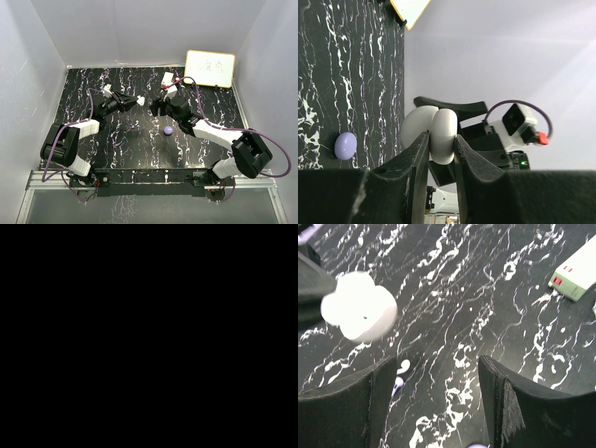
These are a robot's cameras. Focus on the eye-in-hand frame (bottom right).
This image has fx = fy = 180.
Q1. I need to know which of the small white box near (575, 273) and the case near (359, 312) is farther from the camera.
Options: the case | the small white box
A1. the small white box

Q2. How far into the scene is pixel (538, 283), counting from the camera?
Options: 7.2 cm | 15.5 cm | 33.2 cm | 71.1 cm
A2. 33.2 cm

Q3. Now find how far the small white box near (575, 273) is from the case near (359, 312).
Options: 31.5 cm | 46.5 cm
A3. 31.5 cm

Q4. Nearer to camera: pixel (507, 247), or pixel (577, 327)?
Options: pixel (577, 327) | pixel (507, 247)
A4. pixel (577, 327)

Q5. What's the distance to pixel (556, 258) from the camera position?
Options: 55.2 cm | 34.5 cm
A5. 34.5 cm

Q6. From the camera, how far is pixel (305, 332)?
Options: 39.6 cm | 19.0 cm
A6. 39.6 cm

